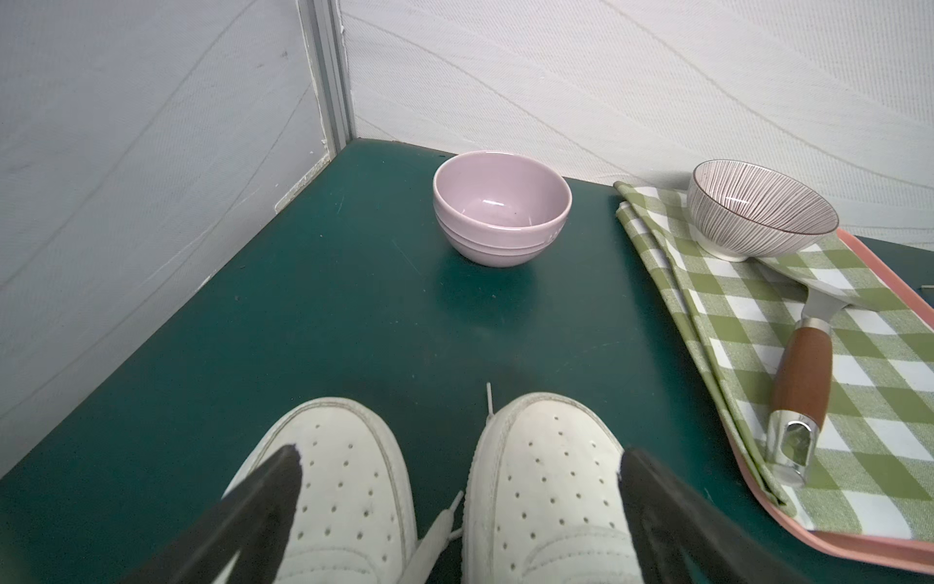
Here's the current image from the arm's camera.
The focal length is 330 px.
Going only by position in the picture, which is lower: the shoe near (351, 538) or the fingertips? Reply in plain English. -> The shoe near (351, 538) is lower in the picture.
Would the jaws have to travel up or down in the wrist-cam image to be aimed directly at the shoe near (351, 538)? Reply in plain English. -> The answer is down.
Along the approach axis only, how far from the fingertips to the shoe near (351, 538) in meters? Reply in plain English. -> Still 0.008 meters.
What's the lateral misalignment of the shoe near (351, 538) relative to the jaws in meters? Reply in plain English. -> Estimate: 0.043 meters left.
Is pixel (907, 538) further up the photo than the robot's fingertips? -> No.
